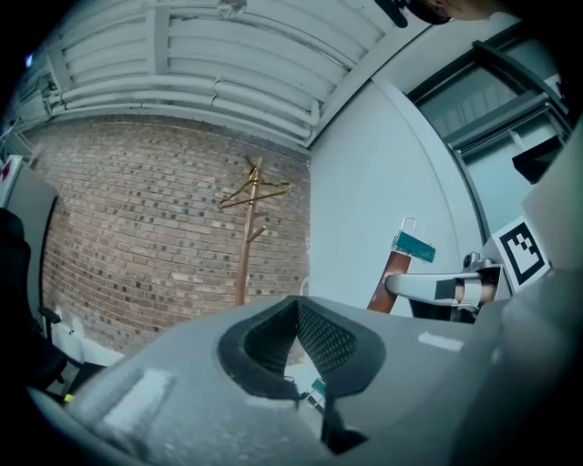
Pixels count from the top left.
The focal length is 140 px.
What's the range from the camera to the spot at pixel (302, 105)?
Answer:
Somewhere near 1.167 m.
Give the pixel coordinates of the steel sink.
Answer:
I don't see any steel sink in this image.
